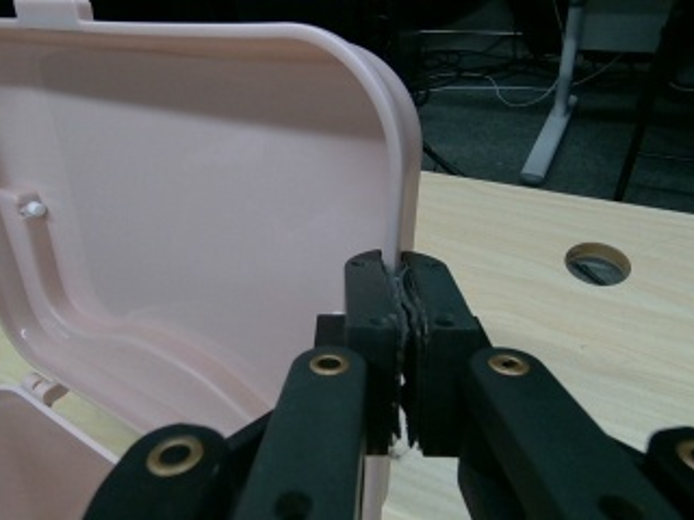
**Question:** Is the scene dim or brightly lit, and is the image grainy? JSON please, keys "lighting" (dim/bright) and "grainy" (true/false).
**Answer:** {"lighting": "dim", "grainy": true}

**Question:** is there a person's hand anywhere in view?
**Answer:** No, there's no hand in view.

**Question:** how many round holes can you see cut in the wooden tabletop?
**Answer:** There is one round hole visible in the tabletop.

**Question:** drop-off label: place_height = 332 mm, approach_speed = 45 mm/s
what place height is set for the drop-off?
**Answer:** The drop-off place height is set to 332 mm.

**Question:** Tell me how far into the scene the spot at [673, 326] sits, measured from the camera.
**Answer:** 0.336 meters

**Question:** The lid at [161, 196] — depth?
**Answer:** 0.193 meters

